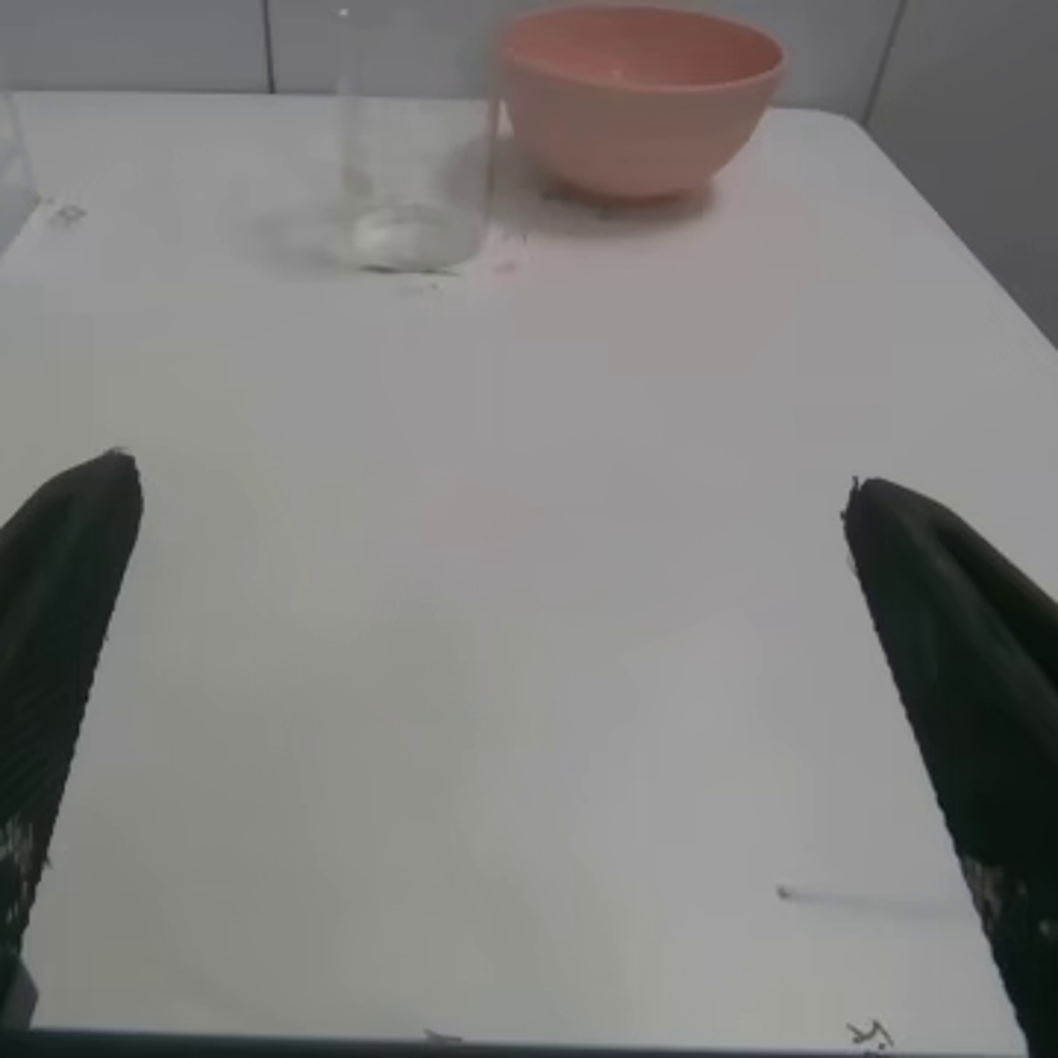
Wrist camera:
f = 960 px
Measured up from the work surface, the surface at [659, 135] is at 2.0 inches.
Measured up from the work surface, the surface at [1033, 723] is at 6.0 inches.
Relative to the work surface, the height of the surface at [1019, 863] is 5.5 inches.
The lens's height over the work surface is 8.6 inches.
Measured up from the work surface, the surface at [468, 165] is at 1.9 inches.
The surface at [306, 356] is 0.0 inches above the work surface.
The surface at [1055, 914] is 5.6 inches above the work surface.
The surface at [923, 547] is 5.9 inches above the work surface.
